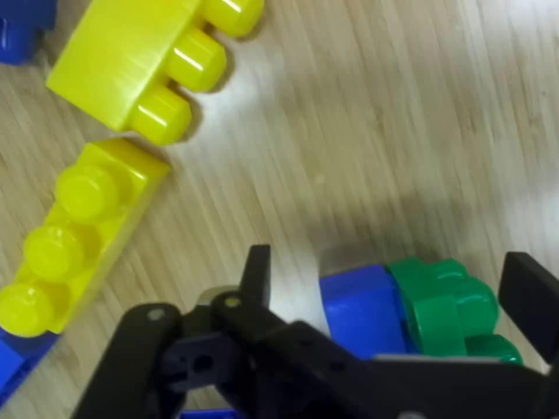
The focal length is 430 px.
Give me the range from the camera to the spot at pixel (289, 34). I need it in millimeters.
About 215 mm from the camera.
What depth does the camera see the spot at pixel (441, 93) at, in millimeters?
Looks like 217 mm.
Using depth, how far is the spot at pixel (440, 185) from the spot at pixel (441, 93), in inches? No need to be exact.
Just about 2 in.
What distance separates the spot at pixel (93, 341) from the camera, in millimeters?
Depth: 268 mm.
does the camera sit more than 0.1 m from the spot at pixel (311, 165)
yes
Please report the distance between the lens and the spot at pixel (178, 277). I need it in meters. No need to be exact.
Around 0.25 m.
